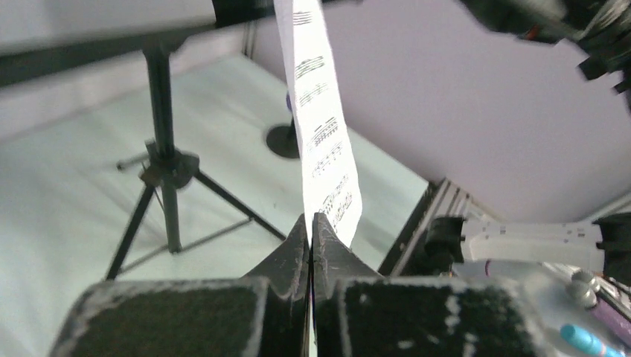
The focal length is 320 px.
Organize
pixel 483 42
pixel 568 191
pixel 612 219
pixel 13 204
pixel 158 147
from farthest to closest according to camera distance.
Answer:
pixel 568 191 > pixel 483 42 > pixel 13 204 > pixel 612 219 > pixel 158 147

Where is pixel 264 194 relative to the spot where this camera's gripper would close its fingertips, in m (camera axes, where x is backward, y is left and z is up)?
(-0.545, 0.112, -0.014)

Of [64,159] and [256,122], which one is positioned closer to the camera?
[64,159]

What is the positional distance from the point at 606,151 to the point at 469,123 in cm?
27.0

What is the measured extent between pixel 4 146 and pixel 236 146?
42.6 centimetres

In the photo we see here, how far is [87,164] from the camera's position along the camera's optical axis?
615 millimetres

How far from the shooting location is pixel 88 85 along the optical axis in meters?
0.665

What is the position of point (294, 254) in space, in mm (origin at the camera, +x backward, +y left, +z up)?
(-93, 7, -22)

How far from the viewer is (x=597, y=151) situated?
664 millimetres

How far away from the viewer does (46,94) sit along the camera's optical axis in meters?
0.608

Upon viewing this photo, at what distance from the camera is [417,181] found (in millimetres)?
866

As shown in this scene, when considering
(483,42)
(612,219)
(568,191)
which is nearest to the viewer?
(612,219)

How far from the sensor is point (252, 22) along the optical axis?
21.5 cm

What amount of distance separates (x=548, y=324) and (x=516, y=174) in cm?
34.4

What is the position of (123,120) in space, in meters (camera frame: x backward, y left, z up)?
(-0.705, 0.431, 0.131)

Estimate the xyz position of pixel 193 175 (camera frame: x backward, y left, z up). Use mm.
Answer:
(-381, 148, 5)

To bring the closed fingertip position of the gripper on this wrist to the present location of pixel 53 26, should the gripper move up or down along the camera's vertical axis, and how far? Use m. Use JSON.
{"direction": "up", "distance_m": 0.086}

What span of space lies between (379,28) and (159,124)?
0.630 meters

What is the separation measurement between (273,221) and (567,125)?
651 millimetres

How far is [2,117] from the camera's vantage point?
57.2cm

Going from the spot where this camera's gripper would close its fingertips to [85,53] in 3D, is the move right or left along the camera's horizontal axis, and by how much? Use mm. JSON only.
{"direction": "left", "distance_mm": 108}

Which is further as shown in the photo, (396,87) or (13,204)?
(396,87)

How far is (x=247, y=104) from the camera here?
0.859m

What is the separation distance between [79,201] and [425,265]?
66.4cm

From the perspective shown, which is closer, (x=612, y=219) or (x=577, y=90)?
(x=612, y=219)

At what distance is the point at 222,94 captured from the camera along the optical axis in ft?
2.800

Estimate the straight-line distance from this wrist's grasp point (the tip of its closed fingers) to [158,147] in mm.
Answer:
271
